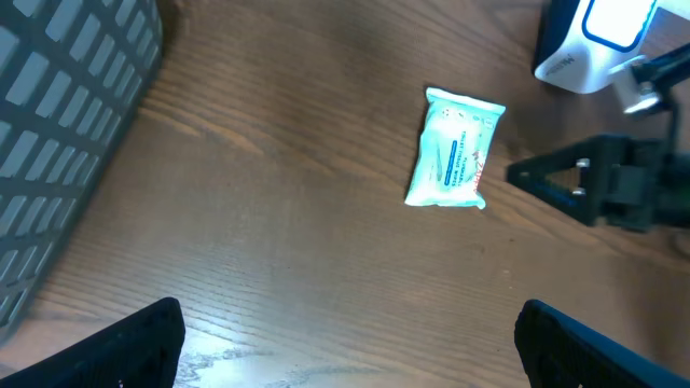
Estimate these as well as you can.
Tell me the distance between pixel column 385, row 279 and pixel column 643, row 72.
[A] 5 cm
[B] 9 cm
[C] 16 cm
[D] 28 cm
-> [D]
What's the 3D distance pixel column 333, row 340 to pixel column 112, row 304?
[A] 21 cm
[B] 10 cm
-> [A]
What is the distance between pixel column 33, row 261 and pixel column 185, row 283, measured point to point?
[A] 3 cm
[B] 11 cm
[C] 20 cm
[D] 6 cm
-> [B]
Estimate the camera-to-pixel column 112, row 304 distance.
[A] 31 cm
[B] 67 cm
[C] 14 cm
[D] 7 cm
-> [A]
